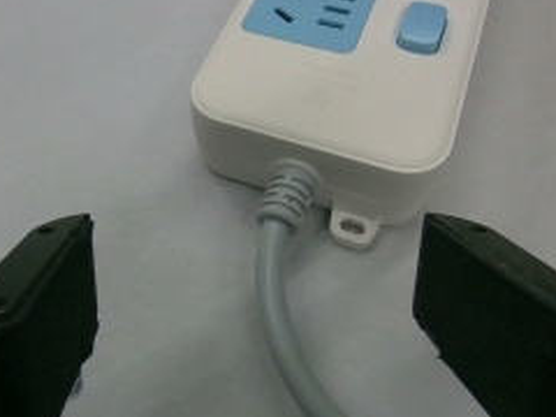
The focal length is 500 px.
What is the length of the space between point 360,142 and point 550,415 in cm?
7.5

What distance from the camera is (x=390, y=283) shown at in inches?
5.59

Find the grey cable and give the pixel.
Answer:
(279, 293)

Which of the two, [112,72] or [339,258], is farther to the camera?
[112,72]

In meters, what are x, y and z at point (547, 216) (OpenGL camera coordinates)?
(0.077, -0.002, -0.154)

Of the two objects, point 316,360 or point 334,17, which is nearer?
point 316,360

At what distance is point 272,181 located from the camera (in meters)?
0.136

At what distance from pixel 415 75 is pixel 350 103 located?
21 millimetres

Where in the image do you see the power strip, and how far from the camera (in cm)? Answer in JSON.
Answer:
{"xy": [353, 61], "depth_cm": 14.4}

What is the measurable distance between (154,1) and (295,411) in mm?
163

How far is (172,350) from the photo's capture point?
0.428ft

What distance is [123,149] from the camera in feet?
0.534

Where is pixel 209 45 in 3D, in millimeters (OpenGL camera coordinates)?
(-26, 61, -188)

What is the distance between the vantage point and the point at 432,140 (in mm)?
132

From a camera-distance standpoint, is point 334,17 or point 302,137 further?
point 334,17

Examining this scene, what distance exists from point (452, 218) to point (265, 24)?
0.086 m

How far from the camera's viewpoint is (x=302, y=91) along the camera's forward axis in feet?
0.451

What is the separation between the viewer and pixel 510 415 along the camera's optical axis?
79mm

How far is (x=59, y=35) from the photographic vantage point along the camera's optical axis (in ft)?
0.622
